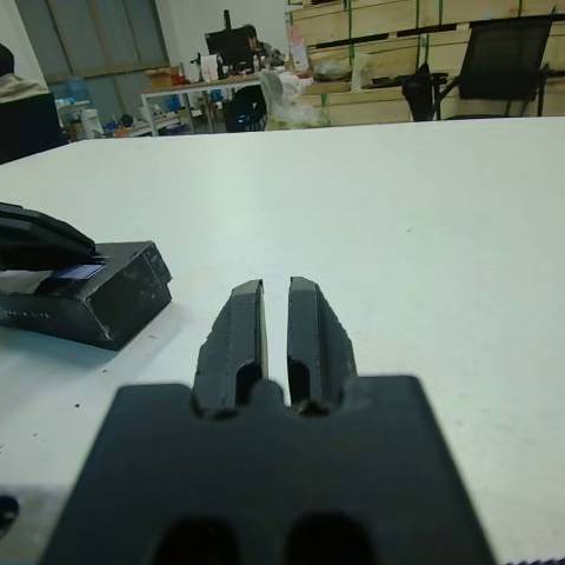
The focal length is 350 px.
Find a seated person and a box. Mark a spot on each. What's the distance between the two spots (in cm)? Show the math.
Seated person: at (0, 88), depth ≈ 179.6 cm
Box: at (82, 296), depth ≈ 16.6 cm
Offset across the image ≈ 176.3 cm
Depth offset = 179.6 - 16.6 = 163.0 cm
Straight-line distance = √(offset across the image² + depth offset²) = √(176.3² + 163.0²) = 240.1 cm
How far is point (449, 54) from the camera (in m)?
2.22
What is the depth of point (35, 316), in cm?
19.2
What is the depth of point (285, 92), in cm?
251.5
